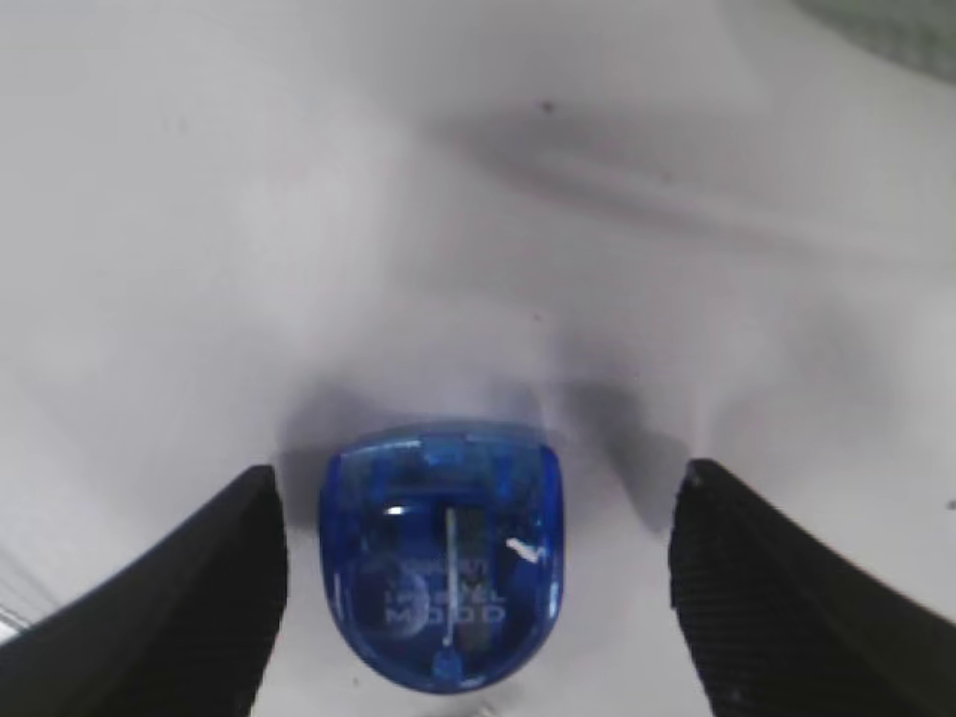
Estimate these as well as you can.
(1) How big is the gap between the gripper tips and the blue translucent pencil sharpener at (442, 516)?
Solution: 1.5 cm.
